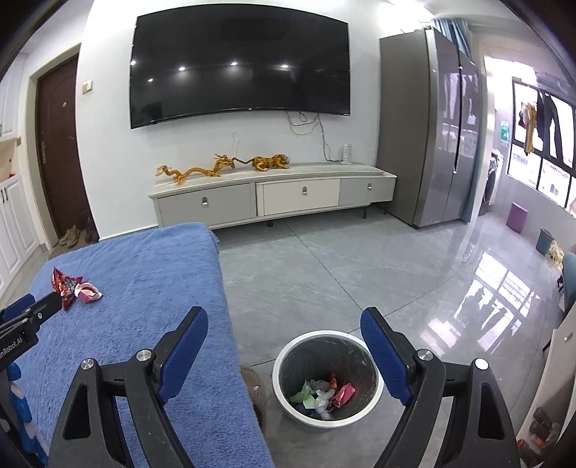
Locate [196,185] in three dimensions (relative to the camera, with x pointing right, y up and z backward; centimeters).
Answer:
(-50.4, 37.8, -116.4)

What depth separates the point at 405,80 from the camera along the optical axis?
118.2cm

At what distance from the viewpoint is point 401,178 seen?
5.272 feet

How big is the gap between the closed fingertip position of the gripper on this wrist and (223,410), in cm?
16.1

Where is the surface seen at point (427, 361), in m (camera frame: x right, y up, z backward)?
(0.054, -0.042, -0.063)

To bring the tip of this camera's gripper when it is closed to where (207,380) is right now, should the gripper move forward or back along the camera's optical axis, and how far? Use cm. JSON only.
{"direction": "forward", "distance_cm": 8.8}

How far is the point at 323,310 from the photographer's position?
37.04 inches

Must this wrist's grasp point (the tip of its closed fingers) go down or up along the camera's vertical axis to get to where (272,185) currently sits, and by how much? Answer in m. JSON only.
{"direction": "up", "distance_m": 0.445}

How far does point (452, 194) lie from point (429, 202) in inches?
16.54

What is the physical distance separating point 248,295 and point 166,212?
0.685m

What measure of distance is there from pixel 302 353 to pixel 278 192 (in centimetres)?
106.5

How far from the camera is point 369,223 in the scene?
1.689 meters

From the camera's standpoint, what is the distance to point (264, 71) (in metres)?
1.095

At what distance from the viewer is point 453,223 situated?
1.811 metres

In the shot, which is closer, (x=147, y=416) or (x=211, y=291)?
(x=147, y=416)

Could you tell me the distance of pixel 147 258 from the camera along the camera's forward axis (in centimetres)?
42.1

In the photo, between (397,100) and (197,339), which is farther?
(397,100)

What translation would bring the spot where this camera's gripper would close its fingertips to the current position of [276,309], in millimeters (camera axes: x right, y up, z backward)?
(-37, -218, -812)

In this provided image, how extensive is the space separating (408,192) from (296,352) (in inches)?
64.68

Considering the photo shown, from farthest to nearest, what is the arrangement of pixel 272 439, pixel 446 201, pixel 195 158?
pixel 446 201
pixel 195 158
pixel 272 439

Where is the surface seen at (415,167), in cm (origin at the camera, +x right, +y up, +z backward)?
(104.0, 65.9, -143.8)

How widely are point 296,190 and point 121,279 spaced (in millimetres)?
1215

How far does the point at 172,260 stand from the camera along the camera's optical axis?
0.417 metres

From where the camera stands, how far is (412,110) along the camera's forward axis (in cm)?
126.3

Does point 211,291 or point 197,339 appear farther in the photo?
point 211,291

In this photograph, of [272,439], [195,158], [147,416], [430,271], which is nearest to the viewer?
[147,416]

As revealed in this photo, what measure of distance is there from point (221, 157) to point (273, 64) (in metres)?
0.749
